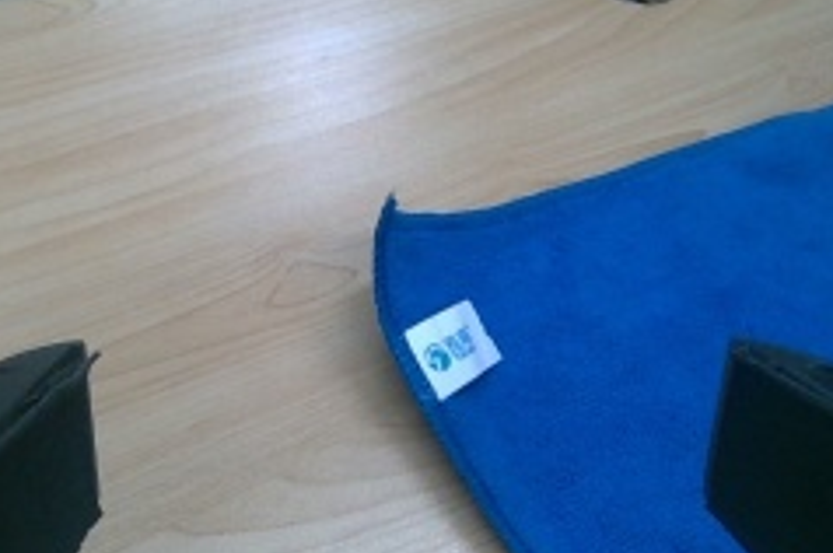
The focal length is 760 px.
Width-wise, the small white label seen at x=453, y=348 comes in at two centimetres.
